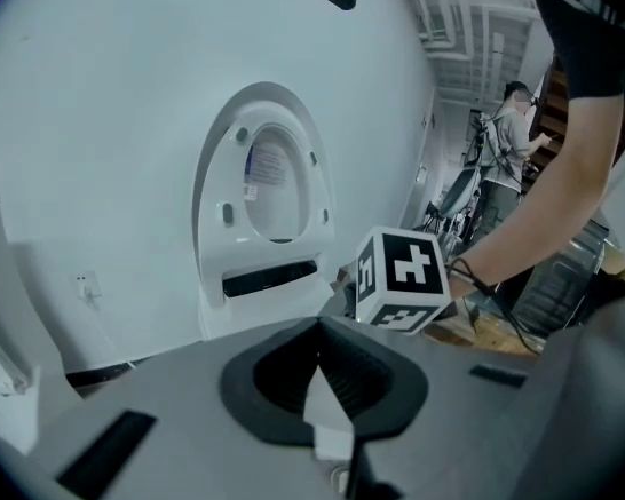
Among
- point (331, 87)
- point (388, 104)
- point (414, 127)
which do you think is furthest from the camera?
point (414, 127)

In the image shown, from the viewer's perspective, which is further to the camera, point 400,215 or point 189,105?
point 400,215

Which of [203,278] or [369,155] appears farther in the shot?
[369,155]

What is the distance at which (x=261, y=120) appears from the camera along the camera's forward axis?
352 millimetres

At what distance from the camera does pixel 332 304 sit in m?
0.271

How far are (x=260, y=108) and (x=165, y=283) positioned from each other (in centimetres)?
58.1

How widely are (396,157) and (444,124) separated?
2.623 m

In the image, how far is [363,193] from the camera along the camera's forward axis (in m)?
1.110

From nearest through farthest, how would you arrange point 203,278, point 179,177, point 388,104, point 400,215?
point 203,278 → point 179,177 → point 388,104 → point 400,215

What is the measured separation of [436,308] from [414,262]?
0.143 feet

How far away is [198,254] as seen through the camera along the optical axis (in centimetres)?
29.8

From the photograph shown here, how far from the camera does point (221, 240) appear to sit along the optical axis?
1.042 feet

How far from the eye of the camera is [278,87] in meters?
0.359

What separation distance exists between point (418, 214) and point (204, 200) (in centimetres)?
350.5

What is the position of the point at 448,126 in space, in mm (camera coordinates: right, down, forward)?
(2762, -2484, 2424)

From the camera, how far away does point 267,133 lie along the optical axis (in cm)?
40.0

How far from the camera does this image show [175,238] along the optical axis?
0.422m

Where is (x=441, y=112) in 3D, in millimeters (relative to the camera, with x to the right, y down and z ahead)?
(2155, -2276, 1943)

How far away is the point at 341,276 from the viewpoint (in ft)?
4.344

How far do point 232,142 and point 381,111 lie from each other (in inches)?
41.24

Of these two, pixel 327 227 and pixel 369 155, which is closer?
pixel 327 227

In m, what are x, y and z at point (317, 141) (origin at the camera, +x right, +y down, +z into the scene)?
(0.015, -0.351, 0.494)

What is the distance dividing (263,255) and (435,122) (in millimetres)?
3091
